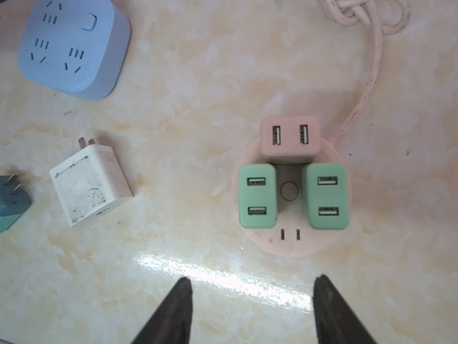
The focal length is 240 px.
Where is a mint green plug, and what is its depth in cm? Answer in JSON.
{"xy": [257, 194], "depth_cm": 16.0}
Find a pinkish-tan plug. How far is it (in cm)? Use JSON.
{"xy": [291, 135], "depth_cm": 15.9}
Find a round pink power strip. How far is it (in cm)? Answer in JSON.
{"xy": [287, 246], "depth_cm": 19.8}
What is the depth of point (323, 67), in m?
0.23
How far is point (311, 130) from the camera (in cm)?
15.8
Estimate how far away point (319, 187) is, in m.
0.15
